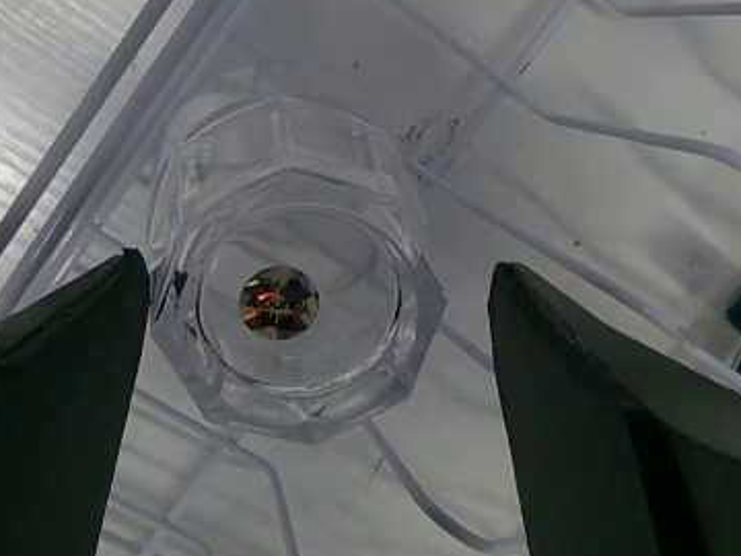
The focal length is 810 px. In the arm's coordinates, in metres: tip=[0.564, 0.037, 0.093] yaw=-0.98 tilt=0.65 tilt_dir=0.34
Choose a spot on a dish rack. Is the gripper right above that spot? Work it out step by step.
Dish rack: pixel (550, 15)
Where the gripper would land: (316, 275)
Offset right in the image ≈ 0.074 m
Offset up in the image ≈ 0.043 m
Image right, in the arm's axes = (cos(yaw), sin(yaw)) = (cos(-0.98), sin(-0.98)) = (0.557, -0.830)
Image up, in the arm's axes = (-sin(yaw), cos(yaw)) = (0.830, 0.557)
Move = offset right · image right + offset up · image up = 0.074 · (0.557, -0.830) + 0.043 · (0.830, 0.557) = (0.077, -0.037) m
New position = tip + move = (0.564, 0.037) + (0.077, -0.037) = (0.641, 0.000) m
Distance to move = √(0.077² + (-0.037)²) = 0.085 m
Lined up (within 0.02 m)? 0.085 ≥ 0.02, so no
